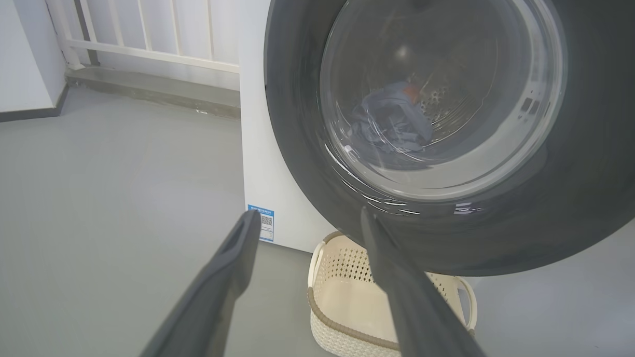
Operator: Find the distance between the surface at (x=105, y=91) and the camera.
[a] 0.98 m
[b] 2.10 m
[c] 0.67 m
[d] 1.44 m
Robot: d
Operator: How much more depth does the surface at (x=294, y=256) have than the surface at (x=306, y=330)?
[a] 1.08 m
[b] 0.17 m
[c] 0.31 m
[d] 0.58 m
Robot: b
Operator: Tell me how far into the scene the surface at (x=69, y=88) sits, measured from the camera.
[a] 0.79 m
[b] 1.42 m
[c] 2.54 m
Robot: b
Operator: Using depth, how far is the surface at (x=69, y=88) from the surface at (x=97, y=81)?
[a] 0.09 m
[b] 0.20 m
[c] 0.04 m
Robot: b
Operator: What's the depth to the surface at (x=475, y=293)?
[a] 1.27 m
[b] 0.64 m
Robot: b
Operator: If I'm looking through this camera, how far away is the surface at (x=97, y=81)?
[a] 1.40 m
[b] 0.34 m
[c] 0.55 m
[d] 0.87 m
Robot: a
